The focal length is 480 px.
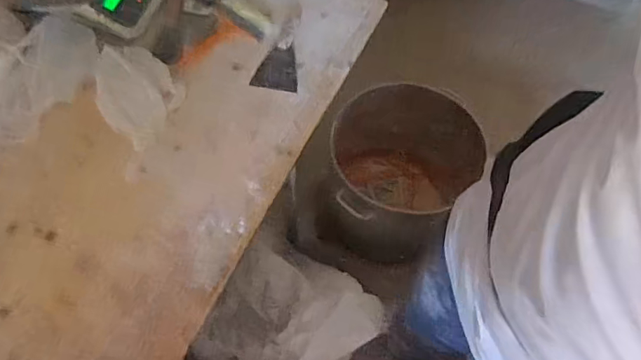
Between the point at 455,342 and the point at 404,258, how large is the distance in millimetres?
749

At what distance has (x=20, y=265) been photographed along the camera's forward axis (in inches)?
28.86

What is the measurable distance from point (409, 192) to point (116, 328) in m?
1.095

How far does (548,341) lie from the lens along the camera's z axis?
36.5 centimetres

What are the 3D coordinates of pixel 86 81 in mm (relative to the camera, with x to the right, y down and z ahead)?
(-431, -181, 859)

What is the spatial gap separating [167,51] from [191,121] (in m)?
0.181

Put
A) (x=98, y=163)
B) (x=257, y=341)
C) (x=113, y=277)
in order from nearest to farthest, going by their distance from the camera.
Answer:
(x=113, y=277)
(x=98, y=163)
(x=257, y=341)

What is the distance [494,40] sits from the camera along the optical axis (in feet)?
6.920

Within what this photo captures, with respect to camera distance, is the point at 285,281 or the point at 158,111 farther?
the point at 285,281

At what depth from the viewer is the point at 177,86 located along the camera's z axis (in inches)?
35.11

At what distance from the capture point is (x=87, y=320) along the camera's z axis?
699 millimetres

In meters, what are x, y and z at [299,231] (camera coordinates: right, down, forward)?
(-0.066, 0.159, 1.492)

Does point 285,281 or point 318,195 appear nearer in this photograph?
point 285,281

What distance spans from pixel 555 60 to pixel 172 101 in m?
1.954

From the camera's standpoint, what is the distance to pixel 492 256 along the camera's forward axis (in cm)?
44.2

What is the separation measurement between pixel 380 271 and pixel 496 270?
42.99 inches

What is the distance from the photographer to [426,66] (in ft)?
6.773

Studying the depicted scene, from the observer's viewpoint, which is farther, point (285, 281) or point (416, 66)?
point (416, 66)

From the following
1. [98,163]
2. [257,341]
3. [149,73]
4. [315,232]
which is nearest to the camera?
[98,163]

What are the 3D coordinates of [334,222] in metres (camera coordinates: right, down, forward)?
(0.044, 0.133, 1.517)

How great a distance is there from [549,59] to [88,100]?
202.1cm

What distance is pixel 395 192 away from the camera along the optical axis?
1.595 m

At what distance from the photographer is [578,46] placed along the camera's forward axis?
2147mm
